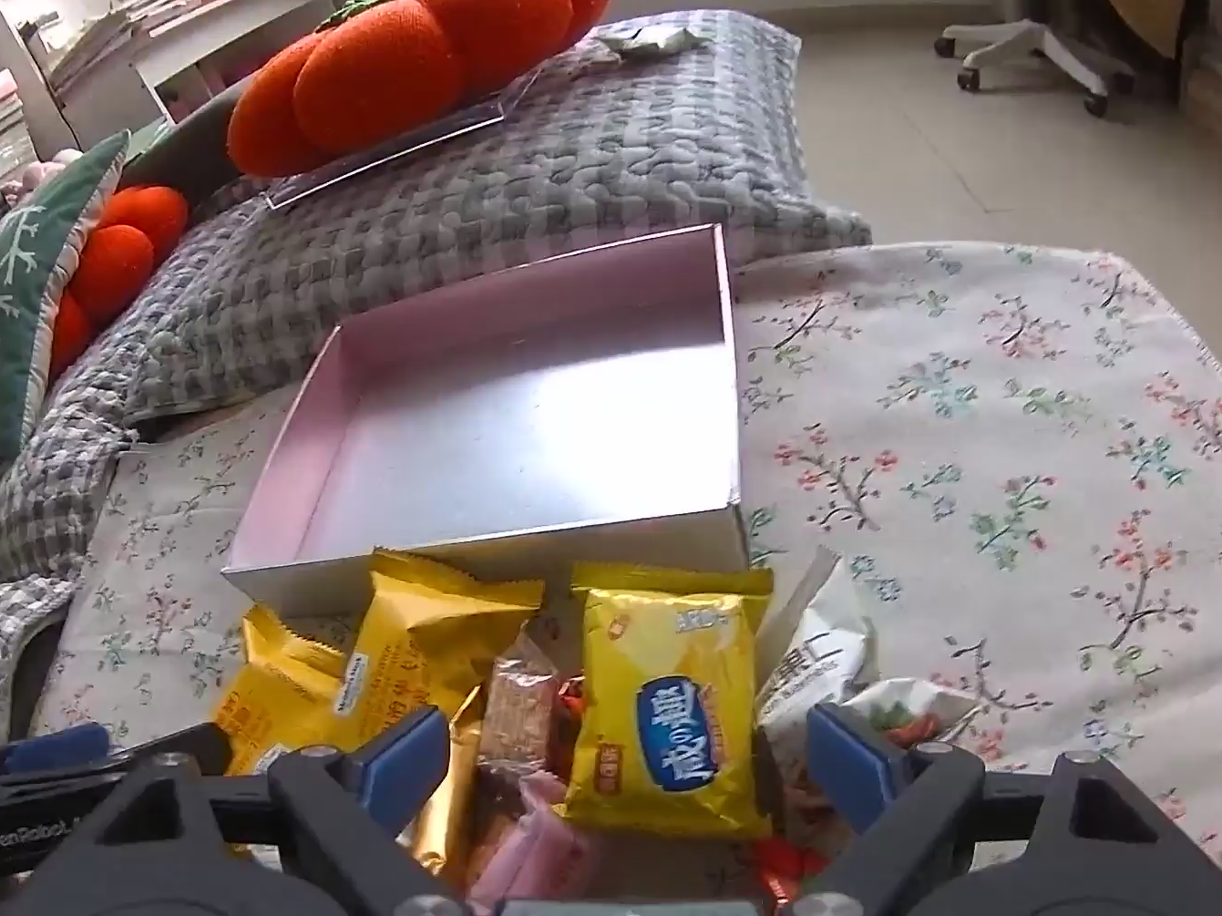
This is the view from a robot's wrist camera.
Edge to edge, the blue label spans 2 cm.
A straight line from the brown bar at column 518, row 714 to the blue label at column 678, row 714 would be 6 cm long.
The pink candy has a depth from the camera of 19 cm.
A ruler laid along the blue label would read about 3 cm.
